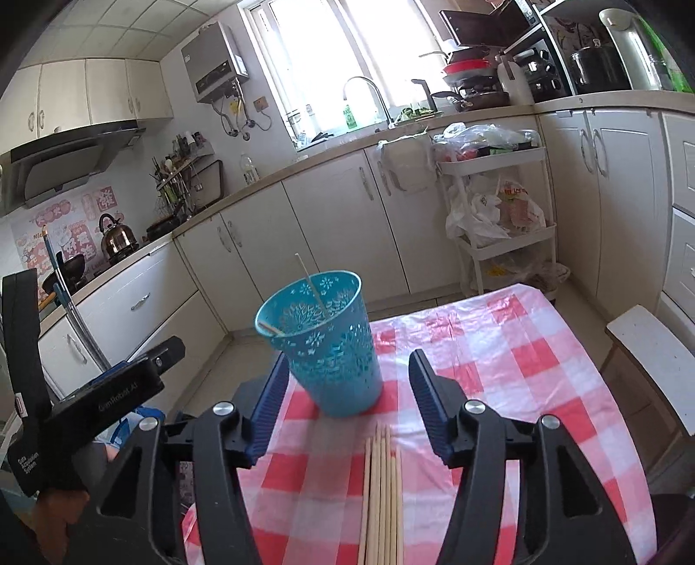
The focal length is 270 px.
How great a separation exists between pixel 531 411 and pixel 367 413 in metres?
0.207

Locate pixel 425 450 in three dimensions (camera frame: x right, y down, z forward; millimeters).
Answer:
(82, 173, 246)

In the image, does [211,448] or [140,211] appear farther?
[140,211]

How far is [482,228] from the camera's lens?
763 mm

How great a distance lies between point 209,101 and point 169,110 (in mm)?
444

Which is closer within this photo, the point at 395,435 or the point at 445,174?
the point at 395,435

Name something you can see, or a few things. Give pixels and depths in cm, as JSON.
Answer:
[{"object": "teal holder", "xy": [330, 343], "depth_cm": 25.9}, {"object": "checked tablecloth", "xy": [521, 391], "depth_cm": 25.3}]

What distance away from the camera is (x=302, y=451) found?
294 mm

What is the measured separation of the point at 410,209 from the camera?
1019 millimetres

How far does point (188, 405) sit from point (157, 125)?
1.941 meters

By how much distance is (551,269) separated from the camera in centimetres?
80.4

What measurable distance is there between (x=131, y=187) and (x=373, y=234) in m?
1.809

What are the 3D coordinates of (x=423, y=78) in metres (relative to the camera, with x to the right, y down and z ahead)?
(0.441, -1.270, 1.178)

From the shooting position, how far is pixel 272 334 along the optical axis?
28.8 centimetres

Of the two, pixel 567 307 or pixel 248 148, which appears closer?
pixel 567 307

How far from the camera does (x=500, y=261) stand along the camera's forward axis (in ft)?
2.907

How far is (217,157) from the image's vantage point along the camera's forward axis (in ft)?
4.965

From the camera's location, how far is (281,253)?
48.11 inches
